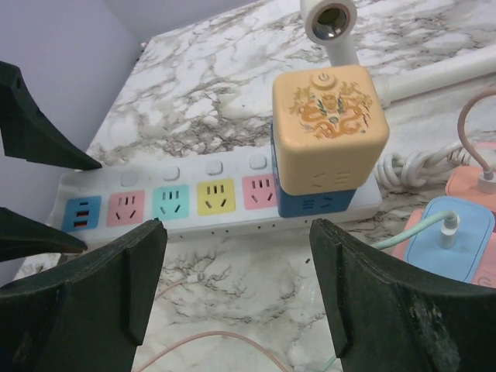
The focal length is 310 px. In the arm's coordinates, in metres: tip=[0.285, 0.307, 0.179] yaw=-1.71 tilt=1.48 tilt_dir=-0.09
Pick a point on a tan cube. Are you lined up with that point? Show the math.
Tan cube: at (331, 128)
Where the gripper would land if it went straight down: (330, 301)
Gap right in the image ≈ 0.052 m
Gap up in the image ≈ 0.044 m
Image right, in the arm's axes = (cos(yaw), sin(yaw)) = (cos(-1.71), sin(-1.71)) = (-0.139, -0.990)
Image up, in the arm's axes = (-sin(yaw), cos(yaw)) = (0.990, -0.139)
Move = gap right * image right + gap up * image up = 0.052 * (-0.139, -0.990) + 0.044 * (0.990, -0.139) = (0.036, -0.058) m
Goal = tip + move = (0.285, 0.307) + (0.036, -0.058) = (0.321, 0.249) m
Length of the move = sqrt(0.036^2 + (-0.058)^2) = 0.068 m
Lined up (within 0.02 m)? 0.068 >= 0.02, so no
